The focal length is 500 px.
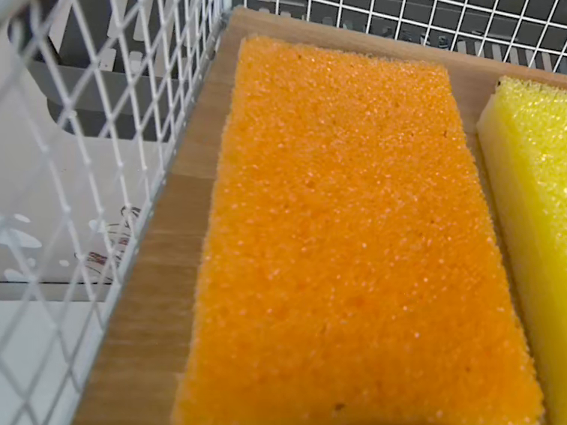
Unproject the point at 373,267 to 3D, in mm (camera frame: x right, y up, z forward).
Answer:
(21, -11, 112)

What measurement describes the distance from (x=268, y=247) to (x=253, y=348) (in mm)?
22

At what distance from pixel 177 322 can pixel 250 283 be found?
2.5 centimetres

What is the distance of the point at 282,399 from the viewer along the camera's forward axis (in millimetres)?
94

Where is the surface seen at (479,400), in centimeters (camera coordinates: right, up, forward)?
(3.8, -3.4, 9.3)

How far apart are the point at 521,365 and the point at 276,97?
93 millimetres

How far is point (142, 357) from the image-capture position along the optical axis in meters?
0.12

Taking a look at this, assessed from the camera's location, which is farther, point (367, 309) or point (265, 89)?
point (265, 89)

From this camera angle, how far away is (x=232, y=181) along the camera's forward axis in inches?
4.94

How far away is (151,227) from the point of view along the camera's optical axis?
142mm

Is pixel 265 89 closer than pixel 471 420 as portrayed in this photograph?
No

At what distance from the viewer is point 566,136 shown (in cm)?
14.7

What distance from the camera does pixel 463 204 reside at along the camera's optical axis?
12.5 cm

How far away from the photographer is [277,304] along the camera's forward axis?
10.5 centimetres

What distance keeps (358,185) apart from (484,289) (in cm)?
4.0

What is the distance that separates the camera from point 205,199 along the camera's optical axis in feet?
0.49

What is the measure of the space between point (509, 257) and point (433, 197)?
3.6cm

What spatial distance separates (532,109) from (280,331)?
112mm

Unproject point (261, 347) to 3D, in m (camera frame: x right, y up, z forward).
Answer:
(-0.003, -0.023, 0.100)

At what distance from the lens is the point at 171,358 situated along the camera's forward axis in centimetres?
11.9
